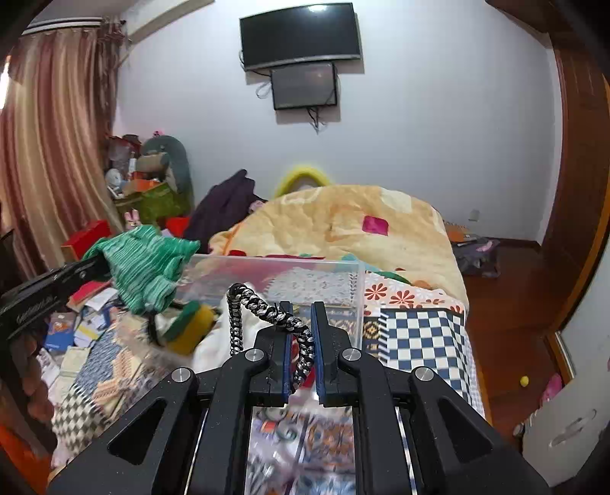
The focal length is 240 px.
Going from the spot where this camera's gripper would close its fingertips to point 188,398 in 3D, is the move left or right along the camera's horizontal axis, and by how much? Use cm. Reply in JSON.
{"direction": "left", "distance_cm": 3.5}

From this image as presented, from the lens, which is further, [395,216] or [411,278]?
[395,216]

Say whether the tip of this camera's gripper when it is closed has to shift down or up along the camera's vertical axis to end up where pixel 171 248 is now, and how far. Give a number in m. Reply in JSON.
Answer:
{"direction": "up", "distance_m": 0.039}

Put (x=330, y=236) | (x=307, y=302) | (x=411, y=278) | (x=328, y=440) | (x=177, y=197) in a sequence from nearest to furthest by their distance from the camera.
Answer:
(x=328, y=440), (x=307, y=302), (x=411, y=278), (x=330, y=236), (x=177, y=197)

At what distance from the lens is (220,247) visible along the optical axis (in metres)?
0.728

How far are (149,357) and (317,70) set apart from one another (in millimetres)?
1485

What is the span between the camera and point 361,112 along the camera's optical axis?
1221 millimetres

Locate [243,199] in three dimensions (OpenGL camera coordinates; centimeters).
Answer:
(-22.4, 21.8, -93.3)

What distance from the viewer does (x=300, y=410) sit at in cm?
18.9

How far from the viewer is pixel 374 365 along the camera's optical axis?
7.1 centimetres

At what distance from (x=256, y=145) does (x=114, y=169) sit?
1.233m

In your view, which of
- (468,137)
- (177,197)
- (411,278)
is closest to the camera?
(411,278)

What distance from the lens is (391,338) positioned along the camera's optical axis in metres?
0.247

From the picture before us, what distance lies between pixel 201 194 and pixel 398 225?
1.549m

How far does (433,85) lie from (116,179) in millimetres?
2367

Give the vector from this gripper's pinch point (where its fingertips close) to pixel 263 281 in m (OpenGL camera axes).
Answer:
(-0.047, -0.001, -0.176)

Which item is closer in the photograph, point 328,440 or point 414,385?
point 414,385

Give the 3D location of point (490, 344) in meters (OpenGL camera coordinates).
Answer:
(0.953, -0.455, -0.813)

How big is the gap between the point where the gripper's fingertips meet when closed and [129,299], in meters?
0.123

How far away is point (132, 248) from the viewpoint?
141mm

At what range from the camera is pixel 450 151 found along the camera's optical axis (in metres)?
1.211

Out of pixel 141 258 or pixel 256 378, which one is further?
pixel 141 258

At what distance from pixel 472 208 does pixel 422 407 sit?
185.6 cm

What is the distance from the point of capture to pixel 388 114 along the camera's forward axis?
3.904 feet

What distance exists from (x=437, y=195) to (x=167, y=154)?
195.4 cm

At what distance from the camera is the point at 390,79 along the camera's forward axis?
3.483 ft

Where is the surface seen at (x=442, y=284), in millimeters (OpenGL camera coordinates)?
(348, -78, -492)
